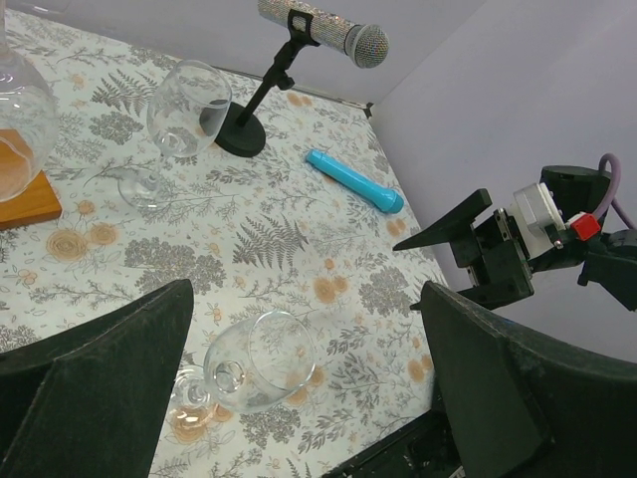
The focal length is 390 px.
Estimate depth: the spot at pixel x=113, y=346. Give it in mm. 91
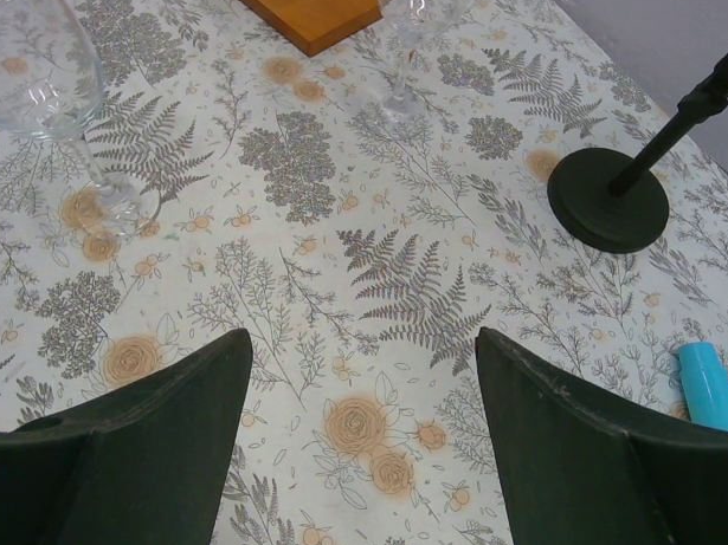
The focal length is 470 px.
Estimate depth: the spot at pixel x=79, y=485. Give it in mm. 62
